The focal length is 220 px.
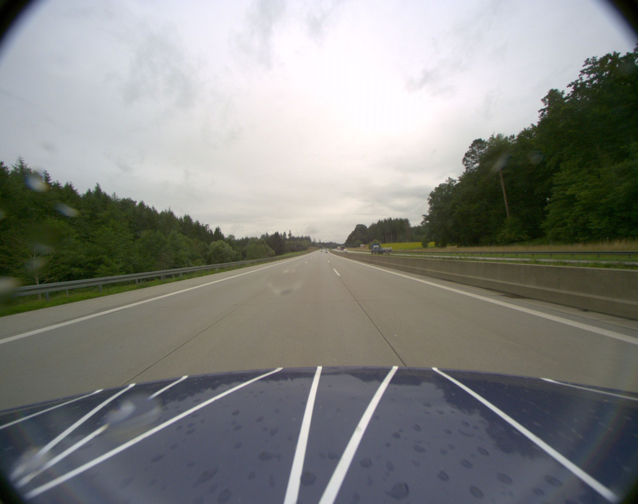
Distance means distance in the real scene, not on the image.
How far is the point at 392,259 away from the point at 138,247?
4737 cm

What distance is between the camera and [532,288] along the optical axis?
21.3ft

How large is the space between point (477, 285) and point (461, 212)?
7278 centimetres

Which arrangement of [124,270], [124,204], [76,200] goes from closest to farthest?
[124,270] → [76,200] → [124,204]

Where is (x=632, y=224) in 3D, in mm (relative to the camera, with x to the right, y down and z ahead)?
(38411, -3751, 27536)

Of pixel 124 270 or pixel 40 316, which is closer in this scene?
pixel 40 316

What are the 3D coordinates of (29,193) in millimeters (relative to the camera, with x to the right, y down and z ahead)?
(-52607, -11009, 40531)

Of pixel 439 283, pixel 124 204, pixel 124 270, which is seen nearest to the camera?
pixel 439 283

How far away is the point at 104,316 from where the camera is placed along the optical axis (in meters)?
6.62

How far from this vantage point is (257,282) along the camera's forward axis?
13103 mm

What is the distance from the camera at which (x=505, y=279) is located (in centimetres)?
747

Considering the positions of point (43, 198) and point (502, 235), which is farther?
point (502, 235)

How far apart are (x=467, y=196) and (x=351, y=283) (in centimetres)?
7416

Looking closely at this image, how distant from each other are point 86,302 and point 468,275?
1542cm

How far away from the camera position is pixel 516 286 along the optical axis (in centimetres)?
707

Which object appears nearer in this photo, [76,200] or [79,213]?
[79,213]

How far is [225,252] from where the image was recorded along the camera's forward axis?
233 feet

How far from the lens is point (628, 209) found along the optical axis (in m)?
27.2

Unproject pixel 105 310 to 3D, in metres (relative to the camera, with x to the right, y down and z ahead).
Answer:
(-7.09, 1.86, 7.40)

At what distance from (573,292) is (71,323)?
12928 millimetres

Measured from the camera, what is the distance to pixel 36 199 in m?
43.4

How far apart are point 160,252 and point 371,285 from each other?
171 feet

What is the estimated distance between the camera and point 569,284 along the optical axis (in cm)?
564
